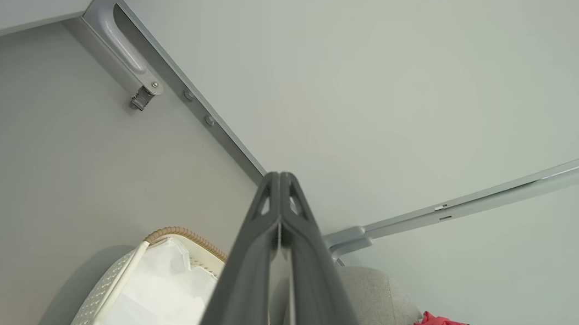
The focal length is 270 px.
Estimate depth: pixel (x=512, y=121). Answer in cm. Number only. 66
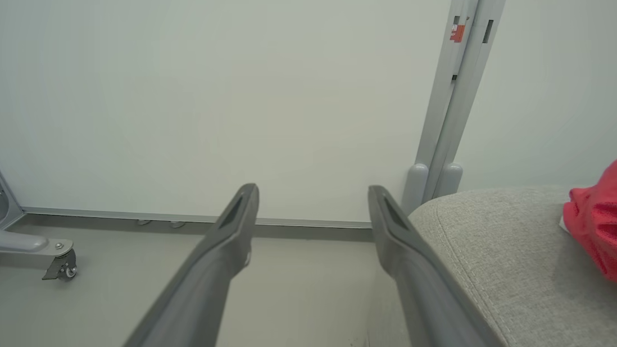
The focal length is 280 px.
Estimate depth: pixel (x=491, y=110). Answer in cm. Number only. 52
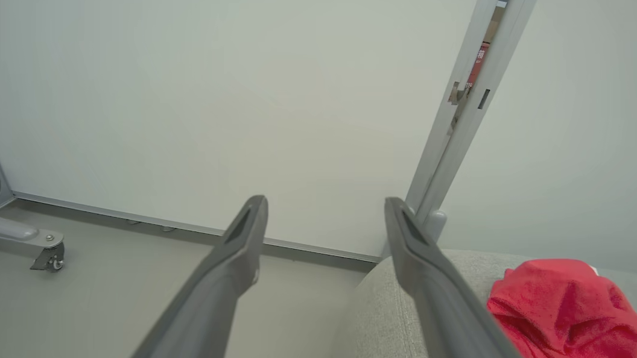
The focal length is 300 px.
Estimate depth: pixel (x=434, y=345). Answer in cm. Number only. 7
